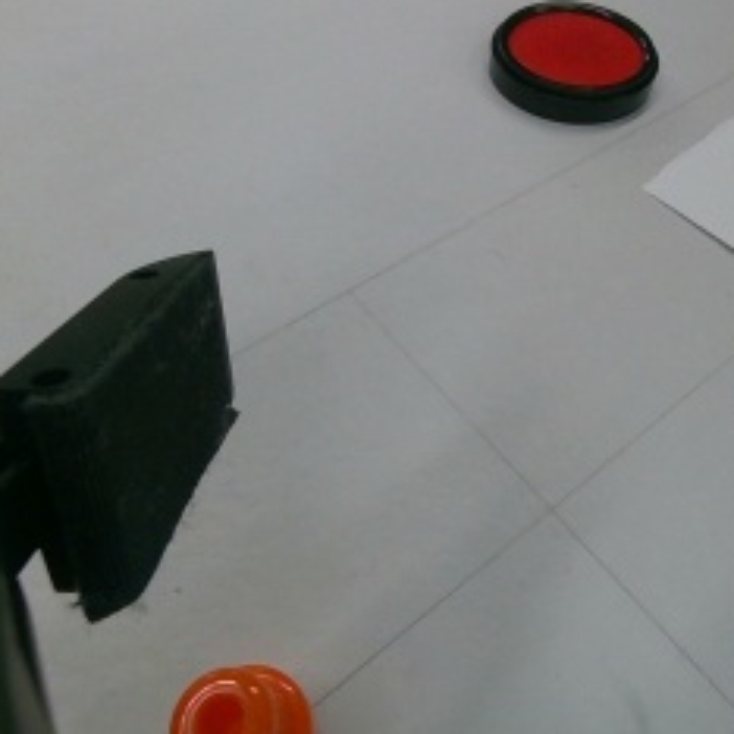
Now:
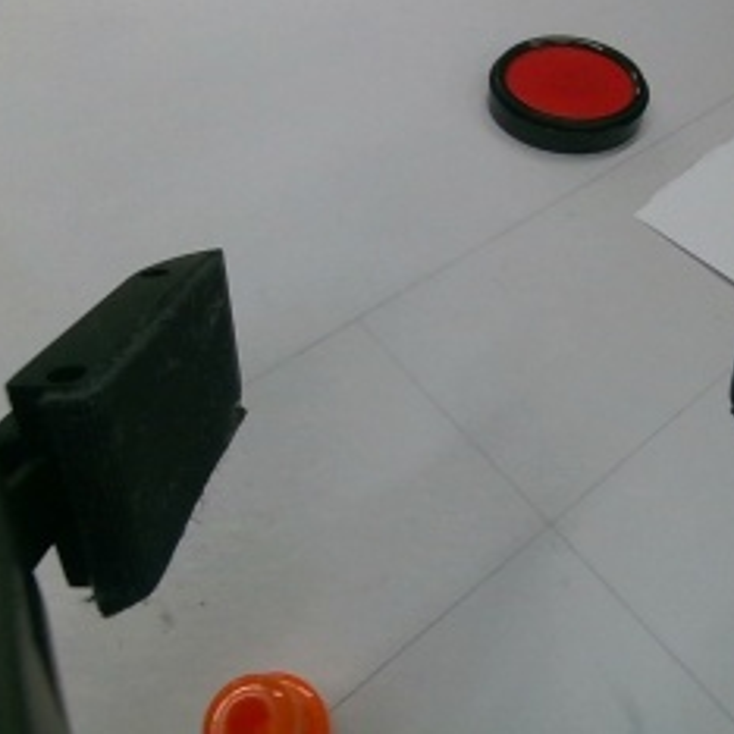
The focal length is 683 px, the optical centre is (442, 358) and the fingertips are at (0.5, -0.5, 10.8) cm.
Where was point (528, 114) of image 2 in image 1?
[533, 82]
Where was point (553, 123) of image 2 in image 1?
[558, 92]
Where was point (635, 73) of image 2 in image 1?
[644, 41]
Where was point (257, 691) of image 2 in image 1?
[232, 686]
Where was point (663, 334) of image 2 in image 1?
[672, 311]
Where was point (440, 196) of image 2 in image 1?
[439, 165]
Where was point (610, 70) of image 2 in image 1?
[618, 37]
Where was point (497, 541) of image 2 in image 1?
[495, 526]
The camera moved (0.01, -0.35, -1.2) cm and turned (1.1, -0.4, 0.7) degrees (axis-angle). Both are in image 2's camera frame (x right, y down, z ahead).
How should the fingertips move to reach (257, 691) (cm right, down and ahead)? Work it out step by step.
In image 1: (232, 686)
Lens distortion: small
Without the rotation = (232, 686) rotated by (-1.1, 0.4, -0.7) degrees = (239, 704)
Shift in x = 239 - 257 = -18 px
Pixels from centre = 239 - 442 = -203 px
Depth = (focal length * move right - pixels from centre * move ahead) / shift = (683 * 0.01 - (-203) * (-1.2)) / (-18) = (6.83 - 243.6) / (-18) = -236.77 / (-18) = 13.2 cm
Right of the camera = (x - centre x) * depth / focal length = (257 - 442) * 13.2 / 683 = -3.6 cm
Down from the camera = (y - centre y) * depth / focal length = (691 - 358) * 13.2 / 683 = 6.4 cm
Offset = (right, down, depth) - fingertips = (-3.6, 6.4, 13.2) - (0.5, -0.5, 10.8) = (-4.1, 6.9, 2.4) cm
Would closing now pinch that exact spot? no
